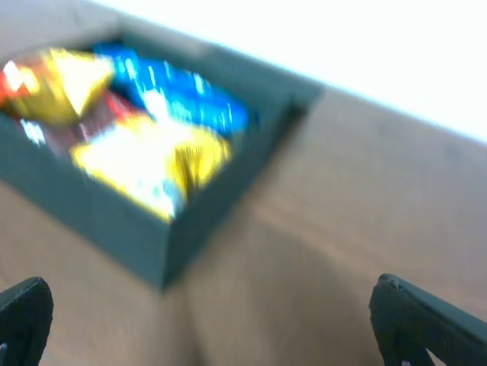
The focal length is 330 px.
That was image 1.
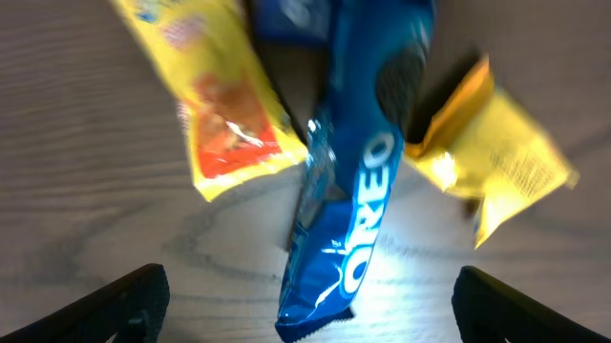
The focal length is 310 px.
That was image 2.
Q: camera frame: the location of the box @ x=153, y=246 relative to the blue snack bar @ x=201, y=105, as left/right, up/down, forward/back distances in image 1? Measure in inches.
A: left 1.0 / down 4.3 / back 4.3
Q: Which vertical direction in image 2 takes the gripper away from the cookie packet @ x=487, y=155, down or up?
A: down
